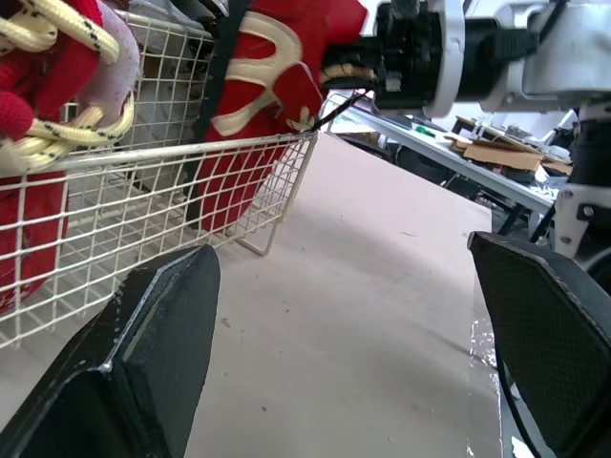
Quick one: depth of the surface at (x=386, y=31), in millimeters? 216
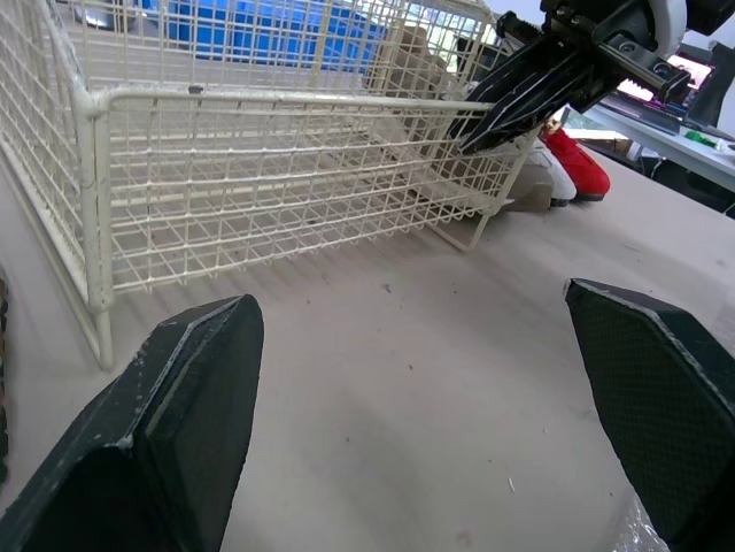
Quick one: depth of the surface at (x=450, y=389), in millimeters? 209
